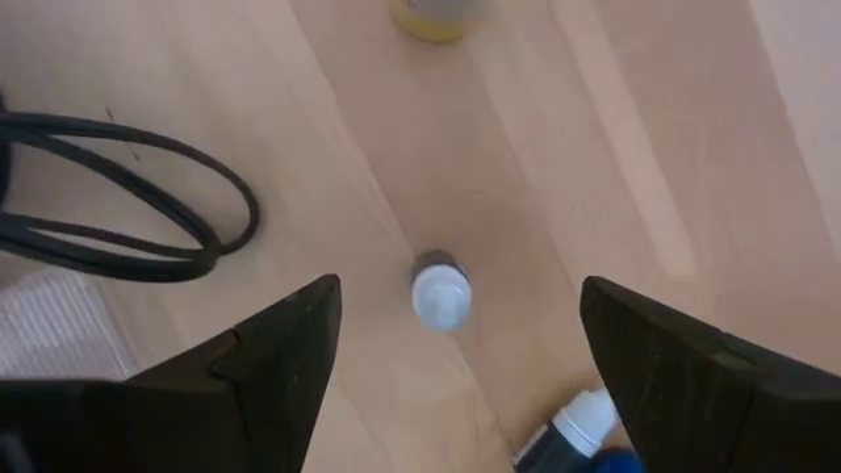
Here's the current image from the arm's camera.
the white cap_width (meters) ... 0.017
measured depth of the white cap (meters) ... 0.124
